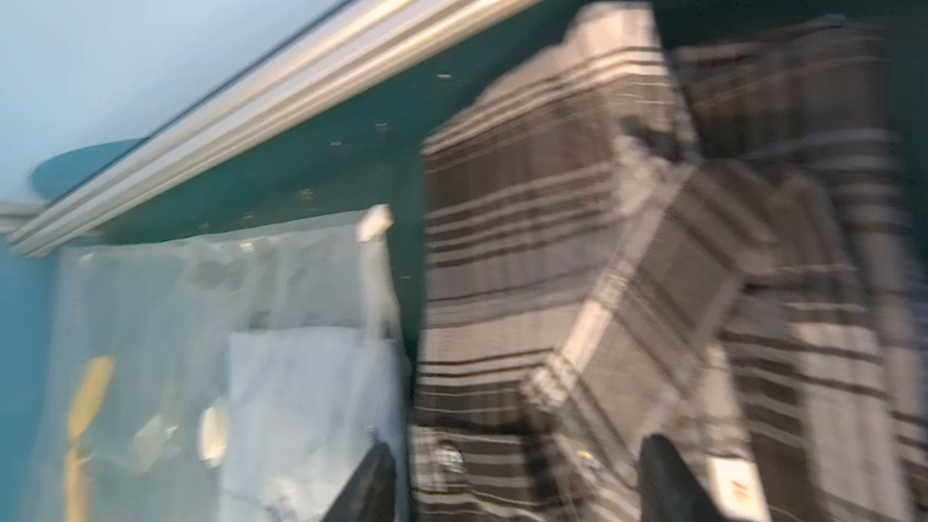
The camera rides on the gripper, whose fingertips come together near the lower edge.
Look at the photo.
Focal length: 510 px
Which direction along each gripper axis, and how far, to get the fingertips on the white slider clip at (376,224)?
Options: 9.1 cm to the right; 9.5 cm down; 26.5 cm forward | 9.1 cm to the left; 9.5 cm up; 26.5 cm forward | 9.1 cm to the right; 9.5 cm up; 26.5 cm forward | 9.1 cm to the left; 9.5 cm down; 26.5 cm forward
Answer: 9.1 cm to the left; 9.5 cm down; 26.5 cm forward
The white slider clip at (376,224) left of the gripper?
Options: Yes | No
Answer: Yes
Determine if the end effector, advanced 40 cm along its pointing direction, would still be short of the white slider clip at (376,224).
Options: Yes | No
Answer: No
